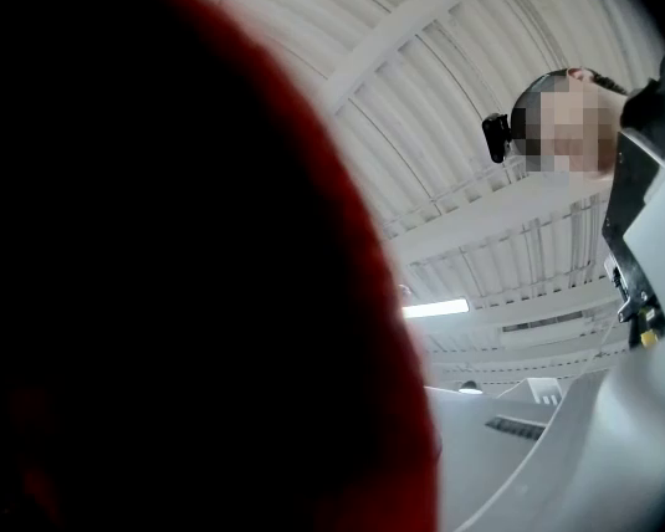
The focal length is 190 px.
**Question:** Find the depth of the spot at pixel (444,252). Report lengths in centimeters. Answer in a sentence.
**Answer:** Relative to the camera, the spot at pixel (444,252) sits at a depth of 210 centimetres.

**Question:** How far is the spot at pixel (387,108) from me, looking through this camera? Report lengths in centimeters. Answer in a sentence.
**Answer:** The scene depth at the spot at pixel (387,108) is 127 centimetres.

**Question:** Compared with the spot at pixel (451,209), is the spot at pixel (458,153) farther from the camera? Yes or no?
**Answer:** no

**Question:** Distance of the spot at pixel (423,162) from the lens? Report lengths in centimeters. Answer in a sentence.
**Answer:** The scene depth at the spot at pixel (423,162) is 149 centimetres.

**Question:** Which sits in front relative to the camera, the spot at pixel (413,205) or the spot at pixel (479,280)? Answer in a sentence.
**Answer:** Between the spot at pixel (479,280) and the spot at pixel (413,205), the nearer to the camera turns out to be the spot at pixel (413,205).

